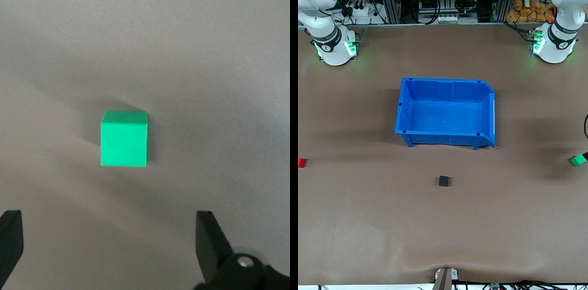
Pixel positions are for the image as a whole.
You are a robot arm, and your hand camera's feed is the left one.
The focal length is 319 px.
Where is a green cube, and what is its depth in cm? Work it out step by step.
Position in the image: (125, 139)
Opposite edges: (99, 138), (147, 139)
Span in the image = sqrt((147 - 99)^2 + (139 - 138)^2) = 48 px
Physical span ≈ 3.3 cm
Distance = focal length * physical span / span in the image = 319 * 3.3 / 48 = 21.9 cm
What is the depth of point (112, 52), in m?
0.248
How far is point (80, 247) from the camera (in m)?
0.300
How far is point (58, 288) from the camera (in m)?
0.315
